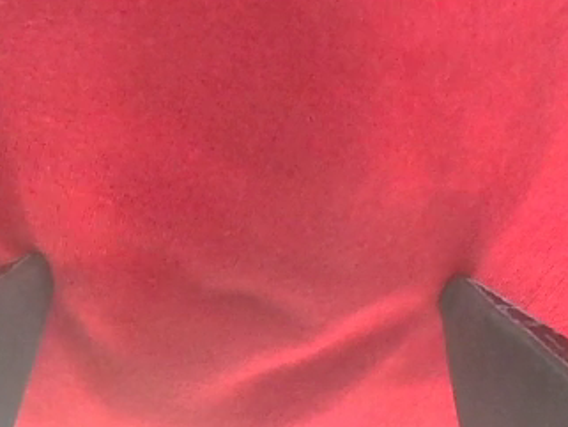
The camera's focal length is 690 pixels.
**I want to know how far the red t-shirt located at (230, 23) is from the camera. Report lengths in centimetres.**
13.3

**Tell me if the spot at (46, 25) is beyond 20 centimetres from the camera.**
No.

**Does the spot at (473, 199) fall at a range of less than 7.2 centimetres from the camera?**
No.

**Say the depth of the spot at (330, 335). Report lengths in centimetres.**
16.1

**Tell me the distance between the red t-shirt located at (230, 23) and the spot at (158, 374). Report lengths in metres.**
0.083

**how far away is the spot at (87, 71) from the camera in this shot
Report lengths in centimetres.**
13.5

